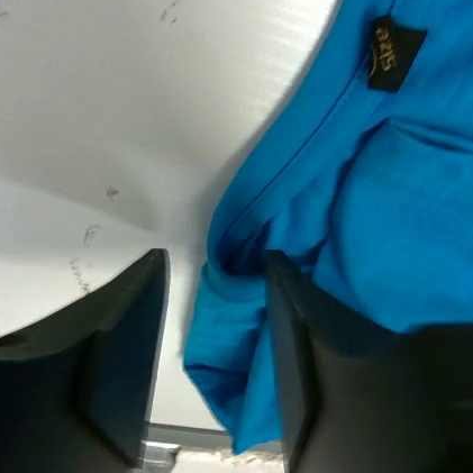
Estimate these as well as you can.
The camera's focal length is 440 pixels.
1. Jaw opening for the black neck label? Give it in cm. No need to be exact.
~1 cm
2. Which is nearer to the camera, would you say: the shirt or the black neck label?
the black neck label
